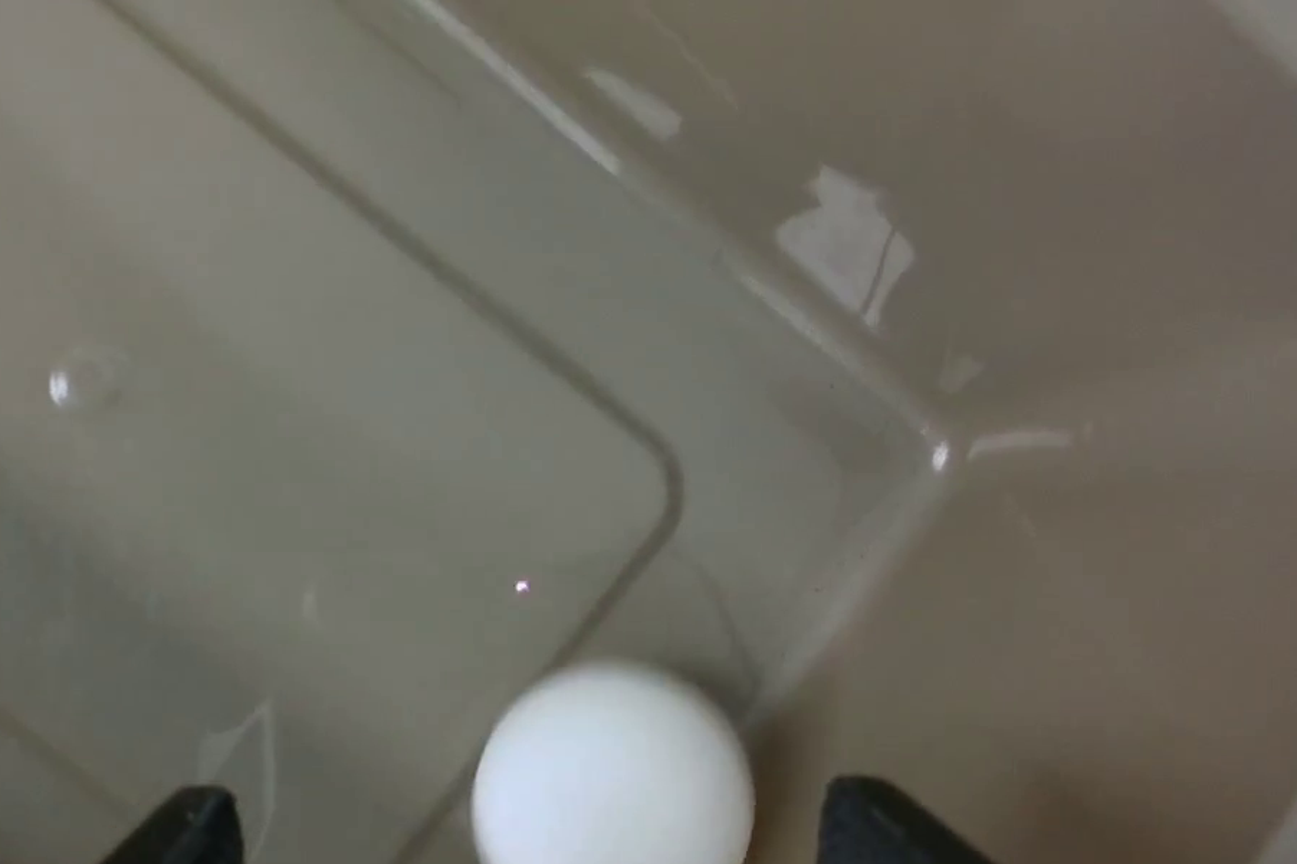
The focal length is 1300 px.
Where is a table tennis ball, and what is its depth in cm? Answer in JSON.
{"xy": [611, 778], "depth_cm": 17.2}
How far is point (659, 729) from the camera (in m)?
0.172
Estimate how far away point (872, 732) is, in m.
0.188
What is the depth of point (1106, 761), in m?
0.151
